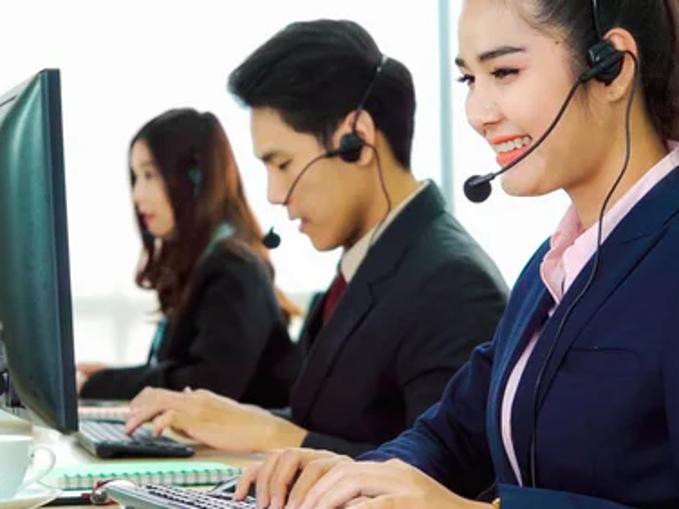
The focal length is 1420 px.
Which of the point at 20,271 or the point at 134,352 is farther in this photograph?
the point at 134,352

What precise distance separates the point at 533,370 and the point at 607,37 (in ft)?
1.11

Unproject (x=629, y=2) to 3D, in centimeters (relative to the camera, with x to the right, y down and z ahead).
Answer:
(29, -25, 142)

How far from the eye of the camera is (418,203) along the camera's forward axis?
2.26m

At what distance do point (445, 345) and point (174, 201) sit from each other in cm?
156

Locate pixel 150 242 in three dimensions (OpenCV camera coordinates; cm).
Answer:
(-49, -3, 370)

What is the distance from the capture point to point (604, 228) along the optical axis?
4.65 feet

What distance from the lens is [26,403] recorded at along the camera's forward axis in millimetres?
1254

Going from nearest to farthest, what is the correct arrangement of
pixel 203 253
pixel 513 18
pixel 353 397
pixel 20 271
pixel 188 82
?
pixel 20 271, pixel 513 18, pixel 353 397, pixel 203 253, pixel 188 82

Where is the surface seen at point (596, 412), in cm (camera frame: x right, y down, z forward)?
(24, 15, 131)

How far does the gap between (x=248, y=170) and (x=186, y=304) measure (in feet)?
7.08

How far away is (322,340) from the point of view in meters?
2.26

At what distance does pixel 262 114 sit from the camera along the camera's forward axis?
237 cm

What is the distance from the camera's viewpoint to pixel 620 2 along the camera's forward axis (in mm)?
1414

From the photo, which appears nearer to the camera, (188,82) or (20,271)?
(20,271)

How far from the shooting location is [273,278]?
3.35 metres

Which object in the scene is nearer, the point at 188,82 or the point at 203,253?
the point at 203,253

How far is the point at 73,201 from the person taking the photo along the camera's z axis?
5.34m

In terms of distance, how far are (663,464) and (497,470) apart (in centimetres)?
24

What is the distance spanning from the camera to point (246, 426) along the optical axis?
2.09m

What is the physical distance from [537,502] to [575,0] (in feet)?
1.67

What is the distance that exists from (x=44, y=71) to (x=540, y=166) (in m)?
0.52

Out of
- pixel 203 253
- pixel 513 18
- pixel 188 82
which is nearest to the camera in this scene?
pixel 513 18
